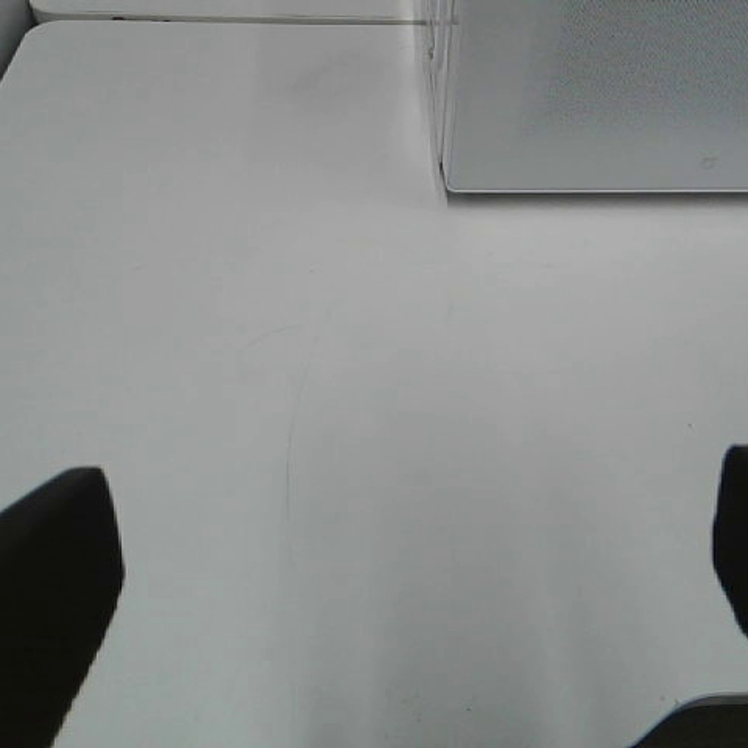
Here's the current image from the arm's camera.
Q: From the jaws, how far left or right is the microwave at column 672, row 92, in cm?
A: right: 16.1 cm
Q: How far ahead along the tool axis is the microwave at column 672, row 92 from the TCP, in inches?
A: 15.5 in
